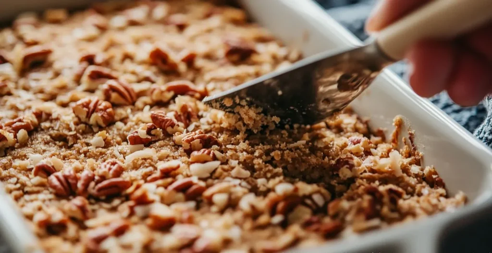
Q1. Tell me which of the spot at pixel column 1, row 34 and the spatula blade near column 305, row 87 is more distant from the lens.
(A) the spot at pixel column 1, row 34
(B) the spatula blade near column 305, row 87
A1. A

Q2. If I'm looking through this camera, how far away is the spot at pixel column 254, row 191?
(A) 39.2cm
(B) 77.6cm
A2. A

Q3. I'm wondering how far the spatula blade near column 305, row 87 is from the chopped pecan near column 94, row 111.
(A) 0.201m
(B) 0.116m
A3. B

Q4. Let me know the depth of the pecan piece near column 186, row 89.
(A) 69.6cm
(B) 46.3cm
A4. B

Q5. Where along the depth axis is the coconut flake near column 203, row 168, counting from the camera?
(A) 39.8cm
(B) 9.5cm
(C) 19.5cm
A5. A

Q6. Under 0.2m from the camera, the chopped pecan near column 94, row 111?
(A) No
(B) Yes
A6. A

